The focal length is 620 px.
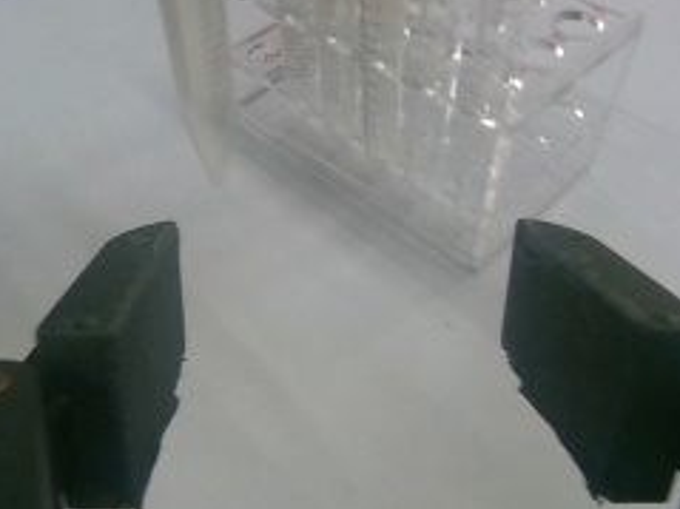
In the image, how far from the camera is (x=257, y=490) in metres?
0.193

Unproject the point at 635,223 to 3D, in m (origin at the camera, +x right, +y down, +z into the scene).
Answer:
(0.120, -0.013, 0.259)

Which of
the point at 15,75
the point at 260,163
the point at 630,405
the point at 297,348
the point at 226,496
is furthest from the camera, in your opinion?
the point at 15,75

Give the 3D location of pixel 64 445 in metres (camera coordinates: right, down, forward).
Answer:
(-0.034, 0.023, 0.073)

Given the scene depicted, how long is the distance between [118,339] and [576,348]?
0.061 metres

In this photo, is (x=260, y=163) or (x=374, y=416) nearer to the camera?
(x=374, y=416)

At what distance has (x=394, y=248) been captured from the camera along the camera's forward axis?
25.5 centimetres

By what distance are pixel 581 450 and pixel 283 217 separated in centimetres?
19.5

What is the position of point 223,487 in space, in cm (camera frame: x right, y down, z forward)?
(-3.7, 7.5, 19.4)

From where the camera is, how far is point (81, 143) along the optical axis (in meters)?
0.302

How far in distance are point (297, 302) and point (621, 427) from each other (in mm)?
168

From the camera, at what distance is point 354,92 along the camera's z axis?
0.244m

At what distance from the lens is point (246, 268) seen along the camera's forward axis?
0.820ft

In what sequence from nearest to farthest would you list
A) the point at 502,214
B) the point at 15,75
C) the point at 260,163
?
the point at 502,214 → the point at 260,163 → the point at 15,75

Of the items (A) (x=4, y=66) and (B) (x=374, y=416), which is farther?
(A) (x=4, y=66)

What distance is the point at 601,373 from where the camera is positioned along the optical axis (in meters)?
0.082

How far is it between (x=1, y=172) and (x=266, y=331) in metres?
0.165

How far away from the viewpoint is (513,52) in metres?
0.215

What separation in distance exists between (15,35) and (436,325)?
1.035 feet

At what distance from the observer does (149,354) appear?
3.27 inches

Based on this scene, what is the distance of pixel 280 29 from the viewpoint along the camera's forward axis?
0.262 m

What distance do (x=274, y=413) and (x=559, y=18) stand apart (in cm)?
17.3

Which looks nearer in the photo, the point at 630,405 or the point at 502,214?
the point at 630,405
